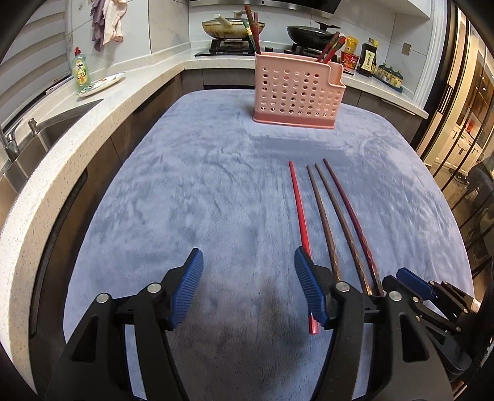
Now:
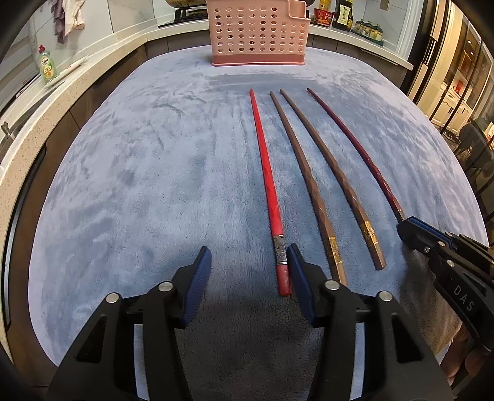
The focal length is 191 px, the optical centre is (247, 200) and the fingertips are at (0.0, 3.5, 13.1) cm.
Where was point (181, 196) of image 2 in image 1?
[240, 261]
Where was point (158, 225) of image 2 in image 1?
[222, 282]
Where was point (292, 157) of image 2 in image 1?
[322, 235]
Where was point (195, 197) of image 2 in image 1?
[251, 263]
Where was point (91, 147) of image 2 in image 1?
[143, 190]
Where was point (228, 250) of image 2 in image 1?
[275, 303]
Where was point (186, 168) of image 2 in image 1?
[243, 237]
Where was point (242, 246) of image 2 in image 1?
[284, 301]
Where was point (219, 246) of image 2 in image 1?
[269, 301]
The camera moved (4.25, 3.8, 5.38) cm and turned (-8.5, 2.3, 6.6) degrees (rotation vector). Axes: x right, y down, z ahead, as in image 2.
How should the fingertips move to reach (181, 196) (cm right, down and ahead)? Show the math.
Same point in image 1: (240, 261)
Lens distortion: small
With the camera's turn undone = (240, 261) rotated by (8.5, -2.3, -6.6) degrees = (238, 232)
Disparity in x = 238 − 181 = 57 px
Pixels from centre = 238 − 247 = -9 px
Depth = (focal length × move right − pixels from centre × move ahead) ÷ disparity = (191 × 4.25 − (-9) × 5.38) ÷ 57 = (811.75 − (-48.42)) ÷ 57 = 860.17 ÷ 57 = 15.1 cm
Right of the camera ≈ -5.5 cm
Down from the camera ≈ -0.3 cm
From the fingertips = (right, down, depth) − fingertips = (-5.5, -0.3, 15.1) − (0.0, 3.5, 13.1) = (-5.5, -3.8, 2.0) cm
Would the fingertips close on that exact spot? no
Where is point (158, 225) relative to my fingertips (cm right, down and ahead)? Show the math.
Same point in image 1: (222, 282)
Lens distortion: too large to triangulate
Depth ≈ 13.0 cm
Right of the camera ≈ -6.7 cm
Down from the camera ≈ 1.9 cm
From the fingertips = (right, down, depth) − fingertips = (-6.7, 1.9, 13.0) − (0.0, 3.5, 13.1) = (-6.7, -1.6, -0.1) cm
Would the fingertips close on that exact spot? no
